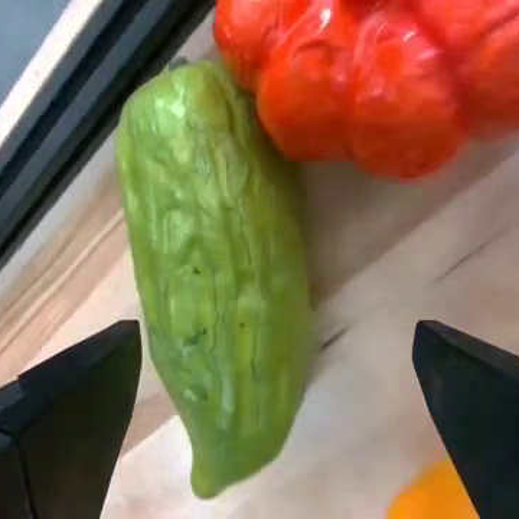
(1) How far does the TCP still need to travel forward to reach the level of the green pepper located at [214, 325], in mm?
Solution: 7 millimetres.
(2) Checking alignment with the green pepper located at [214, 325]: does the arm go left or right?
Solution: Should be left.
